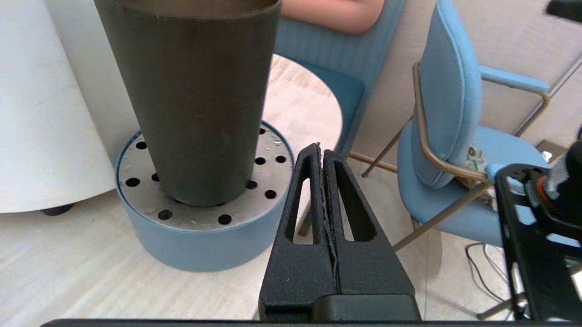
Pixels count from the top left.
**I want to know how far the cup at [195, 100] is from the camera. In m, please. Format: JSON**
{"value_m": 0.128}

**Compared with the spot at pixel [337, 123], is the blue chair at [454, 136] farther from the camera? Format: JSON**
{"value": true}

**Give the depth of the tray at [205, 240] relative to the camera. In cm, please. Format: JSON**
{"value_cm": 18.4}

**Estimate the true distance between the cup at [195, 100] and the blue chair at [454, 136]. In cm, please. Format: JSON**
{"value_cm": 56.2}

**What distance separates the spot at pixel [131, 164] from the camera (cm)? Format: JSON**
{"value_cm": 20.5}

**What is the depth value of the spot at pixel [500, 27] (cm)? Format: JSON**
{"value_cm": 91.8}

